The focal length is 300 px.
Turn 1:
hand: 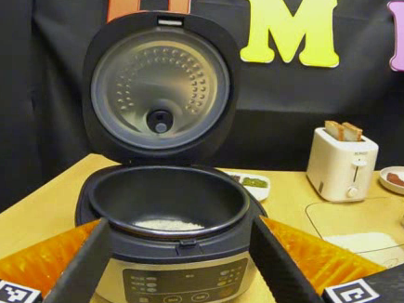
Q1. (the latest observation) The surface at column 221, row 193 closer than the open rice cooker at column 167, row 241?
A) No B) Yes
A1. A

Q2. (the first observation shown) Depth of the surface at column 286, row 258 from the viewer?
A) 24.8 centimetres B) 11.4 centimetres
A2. B

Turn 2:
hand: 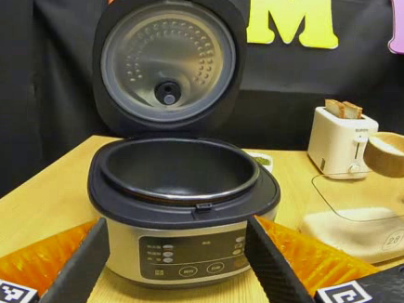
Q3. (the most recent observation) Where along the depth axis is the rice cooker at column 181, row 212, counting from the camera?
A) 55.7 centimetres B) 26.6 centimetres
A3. B

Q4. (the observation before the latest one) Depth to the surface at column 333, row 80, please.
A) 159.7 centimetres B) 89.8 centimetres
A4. B

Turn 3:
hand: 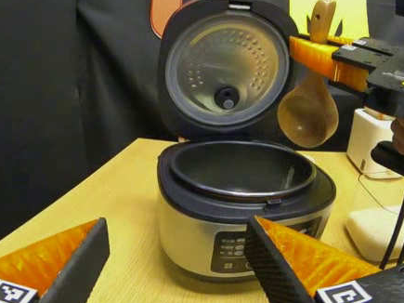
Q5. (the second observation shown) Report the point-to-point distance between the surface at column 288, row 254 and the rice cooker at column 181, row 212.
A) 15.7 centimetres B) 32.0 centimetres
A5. A

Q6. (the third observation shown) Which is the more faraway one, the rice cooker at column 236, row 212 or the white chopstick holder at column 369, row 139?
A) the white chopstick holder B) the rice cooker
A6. A

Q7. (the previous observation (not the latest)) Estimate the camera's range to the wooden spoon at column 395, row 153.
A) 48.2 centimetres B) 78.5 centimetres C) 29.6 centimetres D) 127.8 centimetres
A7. C

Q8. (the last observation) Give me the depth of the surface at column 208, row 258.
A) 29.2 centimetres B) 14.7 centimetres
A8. A

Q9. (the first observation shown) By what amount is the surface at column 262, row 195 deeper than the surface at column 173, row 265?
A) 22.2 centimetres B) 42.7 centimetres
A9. B

